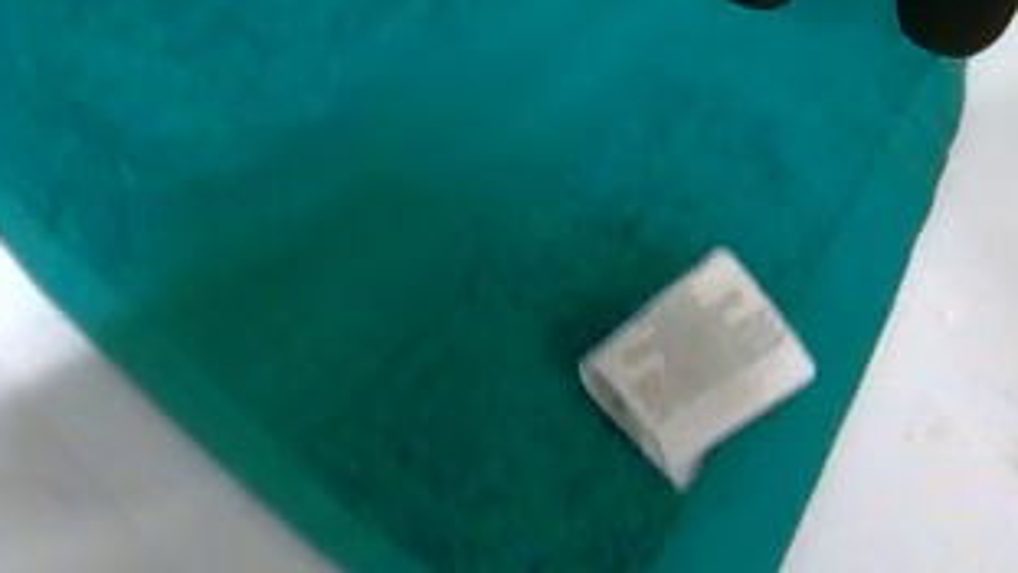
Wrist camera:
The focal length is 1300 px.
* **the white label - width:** 26 millimetres
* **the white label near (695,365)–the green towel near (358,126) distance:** 70 millimetres
